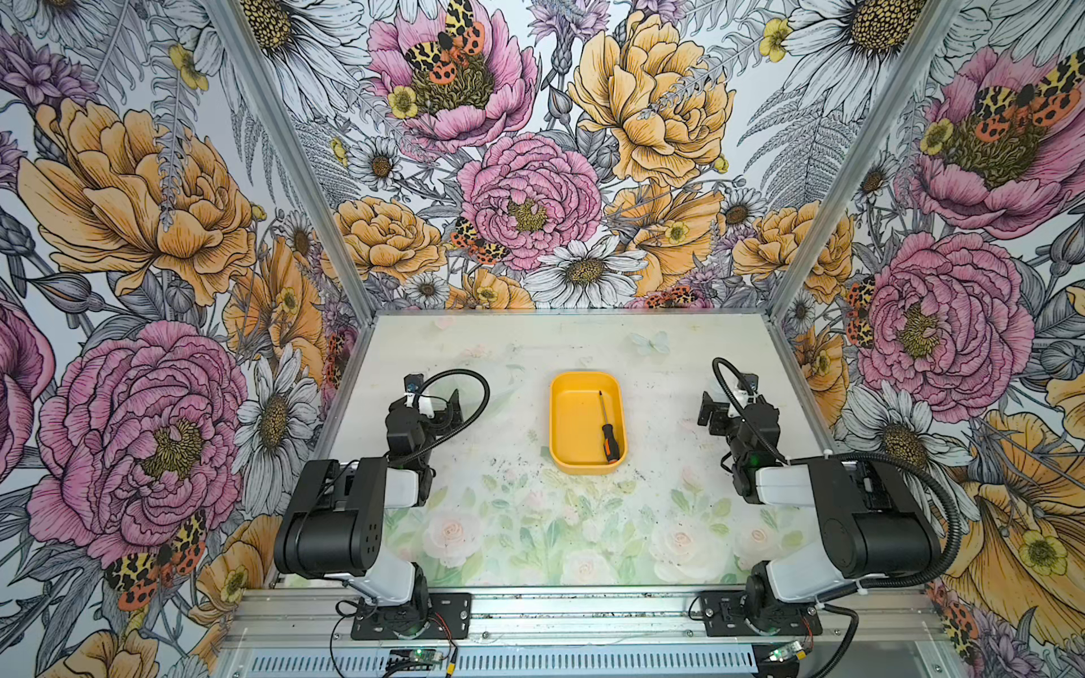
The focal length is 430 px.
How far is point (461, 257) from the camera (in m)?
1.14
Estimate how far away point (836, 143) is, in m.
0.92
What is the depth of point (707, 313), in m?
1.28
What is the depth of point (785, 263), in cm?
115.7
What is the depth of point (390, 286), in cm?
121.5
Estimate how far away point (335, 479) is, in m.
0.53
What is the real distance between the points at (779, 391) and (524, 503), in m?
0.69
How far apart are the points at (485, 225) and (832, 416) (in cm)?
96.6
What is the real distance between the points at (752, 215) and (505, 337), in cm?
70.2
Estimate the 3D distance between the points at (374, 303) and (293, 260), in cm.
33.5
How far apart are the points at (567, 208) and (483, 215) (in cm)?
20.5
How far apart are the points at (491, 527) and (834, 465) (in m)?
0.61
